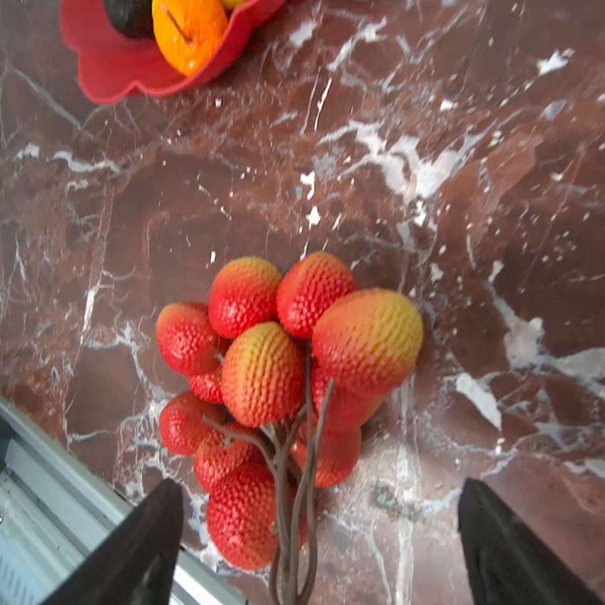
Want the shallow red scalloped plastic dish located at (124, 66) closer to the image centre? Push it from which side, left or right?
Left.
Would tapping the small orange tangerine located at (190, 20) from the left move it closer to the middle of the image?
Yes.
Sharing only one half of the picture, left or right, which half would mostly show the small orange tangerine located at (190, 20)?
Left.
